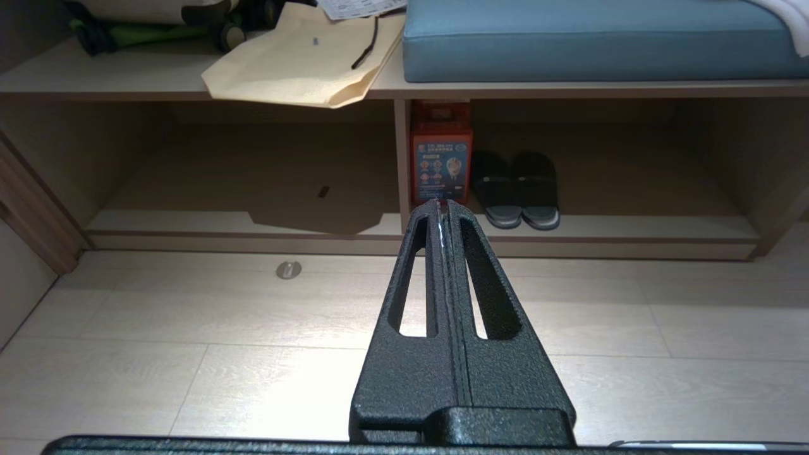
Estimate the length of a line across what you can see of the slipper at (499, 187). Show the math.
True span ~ 9.6 cm
Endpoints: (476, 194), (513, 184)
Span in the image = sqrt((513 - 476)**2 + (194 - 184)**2) = 38 px
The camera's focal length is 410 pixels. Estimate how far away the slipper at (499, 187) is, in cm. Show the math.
Depth = focal length * true span / span in the image = 410 * 9.6 / 38 = 103.6 cm
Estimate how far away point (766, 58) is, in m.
0.668
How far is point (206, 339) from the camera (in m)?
0.855
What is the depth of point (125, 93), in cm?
75.2
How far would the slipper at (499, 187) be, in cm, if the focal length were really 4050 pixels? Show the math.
Depth = focal length * true span / span in the image = 4050 * 9.6 / 38 = 1023.2 cm
